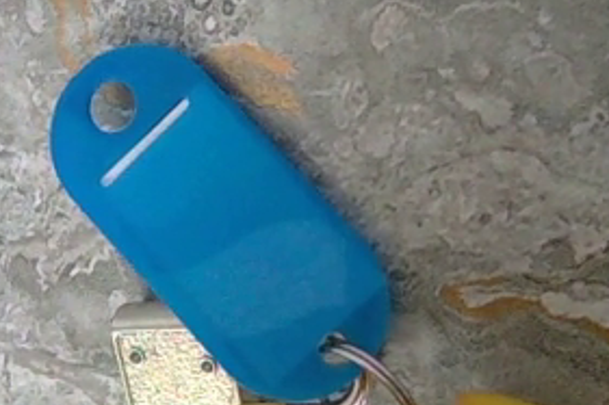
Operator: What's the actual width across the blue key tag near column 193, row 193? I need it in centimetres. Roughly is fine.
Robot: It measures about 2 centimeters.
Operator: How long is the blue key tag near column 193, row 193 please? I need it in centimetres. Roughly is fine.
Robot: Looks like 5 centimeters.
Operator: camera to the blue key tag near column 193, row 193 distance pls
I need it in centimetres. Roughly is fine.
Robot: It's about 10 centimeters away.
